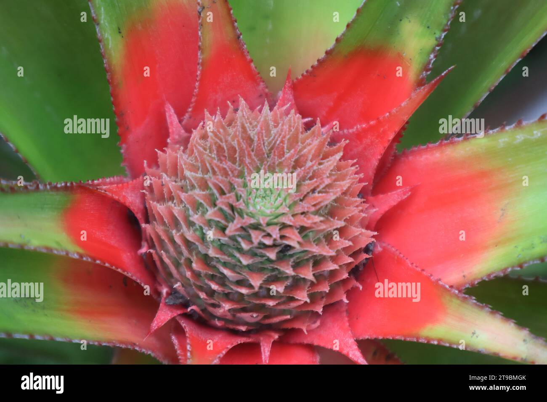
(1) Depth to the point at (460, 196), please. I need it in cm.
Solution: Estimated at 26.0 centimeters.
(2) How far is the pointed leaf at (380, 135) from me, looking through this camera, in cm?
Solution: Around 25.3 centimeters.
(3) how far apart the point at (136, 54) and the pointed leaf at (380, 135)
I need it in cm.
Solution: approx 8.6 centimeters
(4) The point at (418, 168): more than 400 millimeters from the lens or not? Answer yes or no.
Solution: No.
